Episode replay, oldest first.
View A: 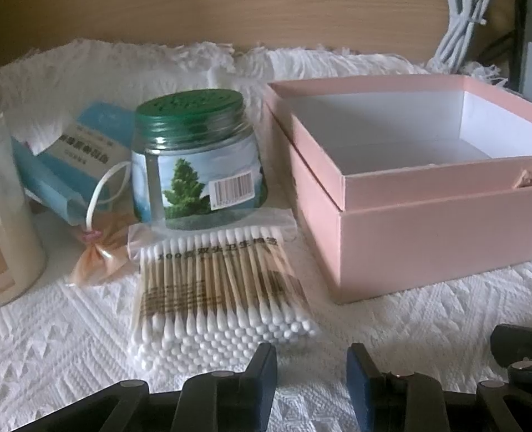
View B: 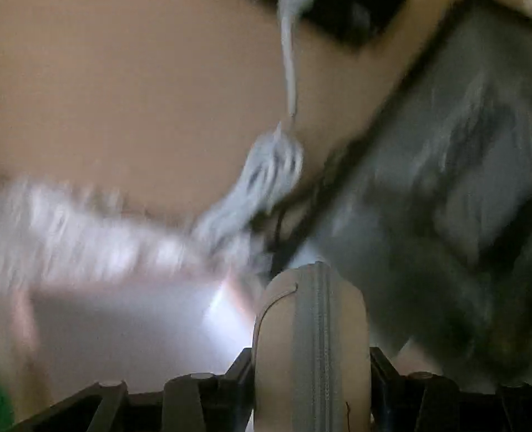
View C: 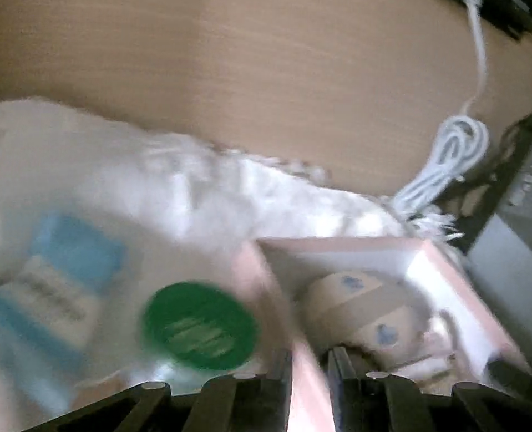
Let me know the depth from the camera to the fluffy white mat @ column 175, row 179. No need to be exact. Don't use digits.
thirteen inches
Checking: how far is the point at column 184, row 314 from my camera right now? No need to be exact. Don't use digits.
eight inches
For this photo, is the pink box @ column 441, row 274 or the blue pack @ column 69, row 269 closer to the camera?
the blue pack
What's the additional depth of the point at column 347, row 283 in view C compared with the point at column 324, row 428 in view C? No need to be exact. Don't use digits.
five inches
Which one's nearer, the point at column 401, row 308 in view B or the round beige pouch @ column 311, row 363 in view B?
the round beige pouch @ column 311, row 363 in view B
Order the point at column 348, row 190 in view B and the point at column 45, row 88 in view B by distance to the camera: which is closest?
the point at column 45, row 88 in view B
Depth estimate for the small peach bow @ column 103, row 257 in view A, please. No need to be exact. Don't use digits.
nine inches
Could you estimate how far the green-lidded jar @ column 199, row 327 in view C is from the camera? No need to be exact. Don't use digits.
eight inches
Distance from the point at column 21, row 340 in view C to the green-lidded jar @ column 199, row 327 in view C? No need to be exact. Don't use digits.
four inches
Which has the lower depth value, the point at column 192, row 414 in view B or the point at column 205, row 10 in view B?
the point at column 192, row 414 in view B
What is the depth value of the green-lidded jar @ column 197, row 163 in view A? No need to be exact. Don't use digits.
nine inches
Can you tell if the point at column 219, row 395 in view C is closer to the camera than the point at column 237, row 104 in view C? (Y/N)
Y
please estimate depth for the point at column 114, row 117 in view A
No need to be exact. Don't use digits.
twelve inches
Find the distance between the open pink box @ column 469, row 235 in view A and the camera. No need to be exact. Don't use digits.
seven inches
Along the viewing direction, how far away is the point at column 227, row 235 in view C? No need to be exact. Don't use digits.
fourteen inches
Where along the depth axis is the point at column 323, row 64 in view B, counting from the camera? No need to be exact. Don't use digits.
sixteen inches
